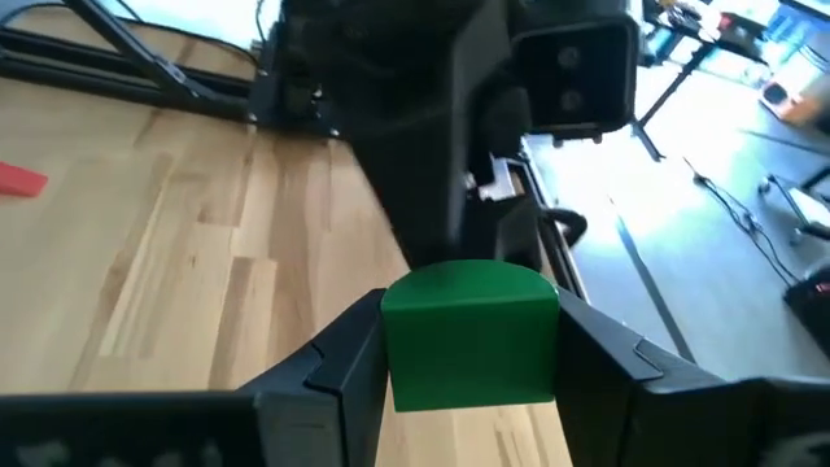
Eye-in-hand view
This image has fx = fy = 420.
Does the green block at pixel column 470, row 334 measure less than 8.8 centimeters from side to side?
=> Yep.
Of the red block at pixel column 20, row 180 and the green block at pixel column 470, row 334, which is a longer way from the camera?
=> The red block.
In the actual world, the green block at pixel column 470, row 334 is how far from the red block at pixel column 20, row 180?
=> About 52.2 centimeters.
